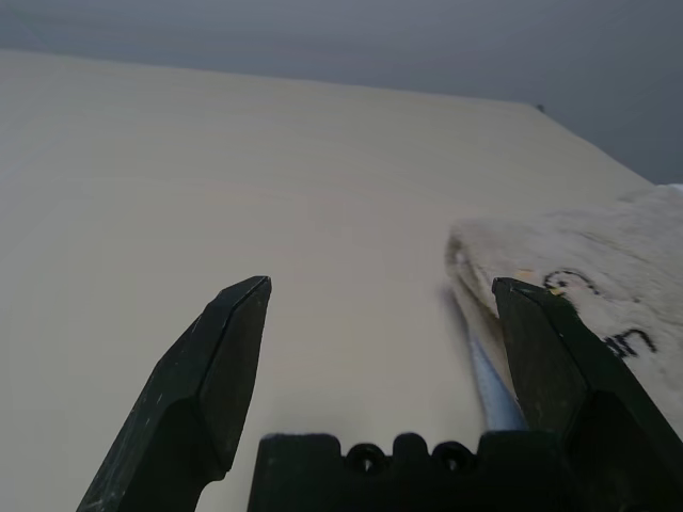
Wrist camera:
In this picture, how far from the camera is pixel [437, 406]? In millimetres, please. The depth is 209 mm.
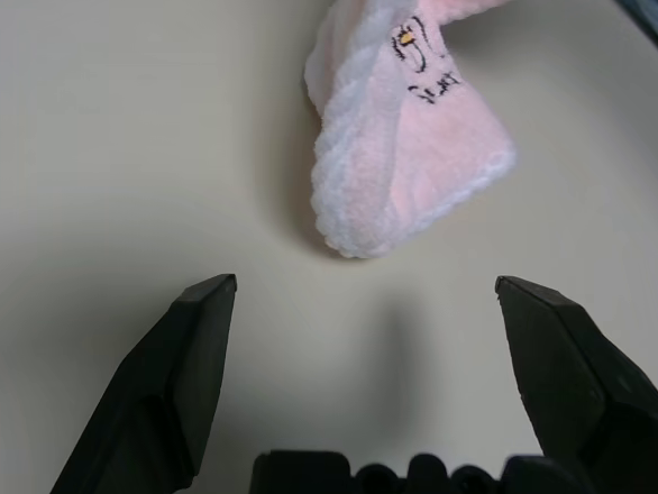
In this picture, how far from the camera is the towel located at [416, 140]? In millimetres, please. The depth is 178 mm.
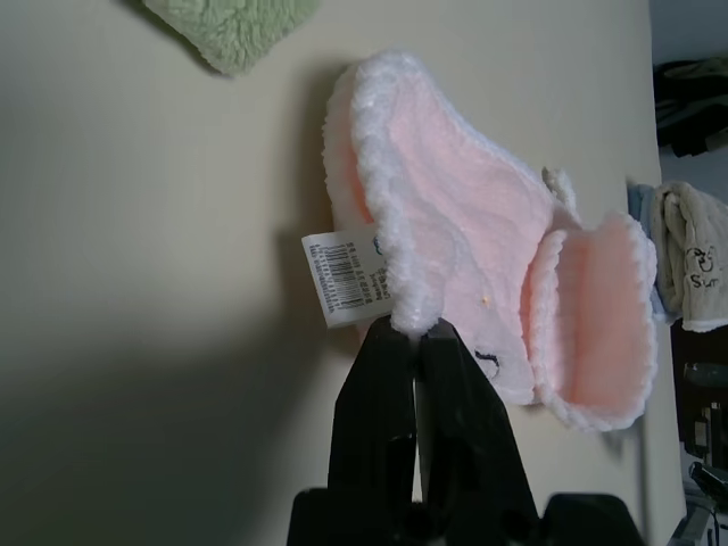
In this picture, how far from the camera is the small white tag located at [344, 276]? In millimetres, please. The depth is 119 mm.
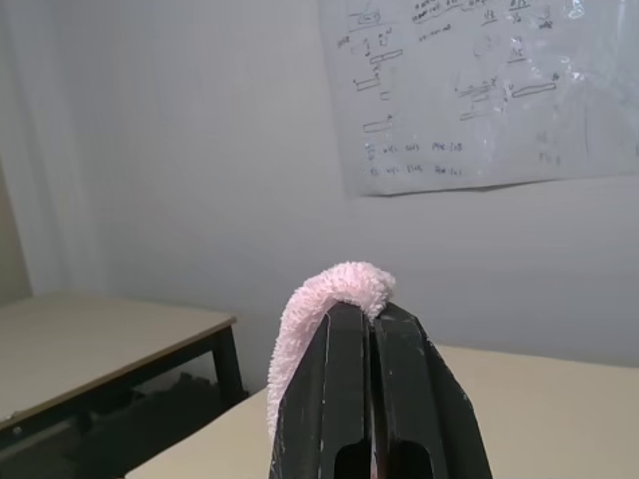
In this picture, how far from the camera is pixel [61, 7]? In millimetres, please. The depth is 1959 mm.
